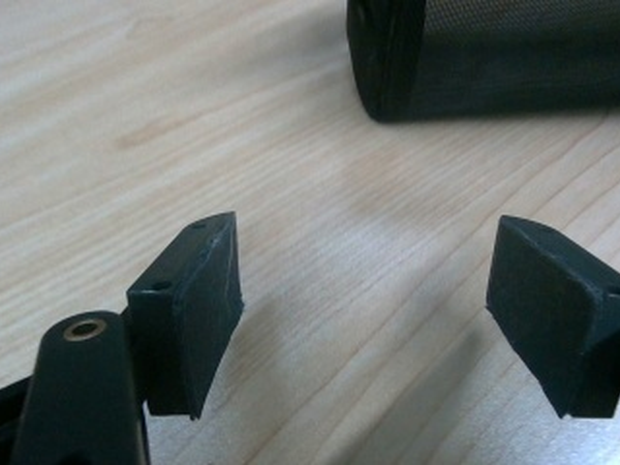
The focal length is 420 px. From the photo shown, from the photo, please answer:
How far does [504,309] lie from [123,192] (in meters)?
0.115

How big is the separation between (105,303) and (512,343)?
104 mm

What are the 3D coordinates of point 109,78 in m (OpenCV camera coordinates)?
(-0.077, -0.059, 0.165)

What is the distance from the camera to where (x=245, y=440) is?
0.096m

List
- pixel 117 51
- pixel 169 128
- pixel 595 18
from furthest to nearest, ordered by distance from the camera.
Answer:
pixel 117 51 > pixel 169 128 > pixel 595 18

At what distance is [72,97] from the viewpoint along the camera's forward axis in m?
0.160

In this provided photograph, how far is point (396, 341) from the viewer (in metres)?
0.107

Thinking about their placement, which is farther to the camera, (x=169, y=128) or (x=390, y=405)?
(x=169, y=128)

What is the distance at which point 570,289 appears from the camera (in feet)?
0.221

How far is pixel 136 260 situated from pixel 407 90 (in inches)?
3.82

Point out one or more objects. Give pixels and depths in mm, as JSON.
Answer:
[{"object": "pouch", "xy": [545, 59], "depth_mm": 125}]

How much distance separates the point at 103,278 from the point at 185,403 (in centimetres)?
6.4

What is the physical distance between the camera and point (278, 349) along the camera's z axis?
107 mm

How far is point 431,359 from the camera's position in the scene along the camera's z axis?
0.104 meters

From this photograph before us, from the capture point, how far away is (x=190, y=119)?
0.151m

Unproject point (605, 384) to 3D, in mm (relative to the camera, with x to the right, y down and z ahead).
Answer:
(48, 25, 66)

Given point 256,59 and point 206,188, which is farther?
point 256,59

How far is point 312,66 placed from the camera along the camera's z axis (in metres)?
0.164
